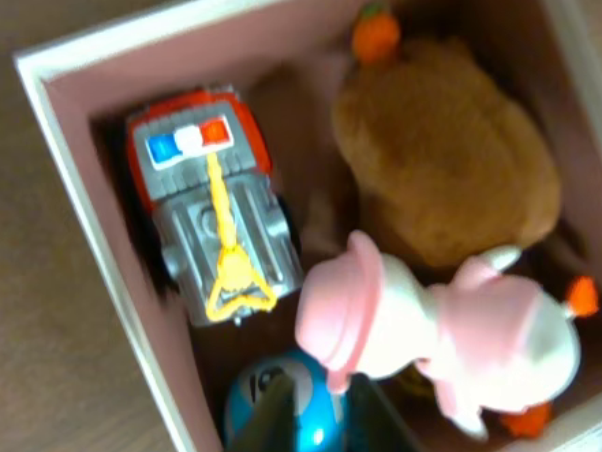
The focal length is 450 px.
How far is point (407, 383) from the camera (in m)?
0.212
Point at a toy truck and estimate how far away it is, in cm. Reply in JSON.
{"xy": [198, 160], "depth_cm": 16.0}
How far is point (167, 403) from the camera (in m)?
0.138
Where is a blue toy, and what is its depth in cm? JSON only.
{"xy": [320, 407], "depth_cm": 18.0}
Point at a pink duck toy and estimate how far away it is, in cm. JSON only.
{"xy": [483, 332], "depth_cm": 16.3}
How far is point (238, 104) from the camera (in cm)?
17.9
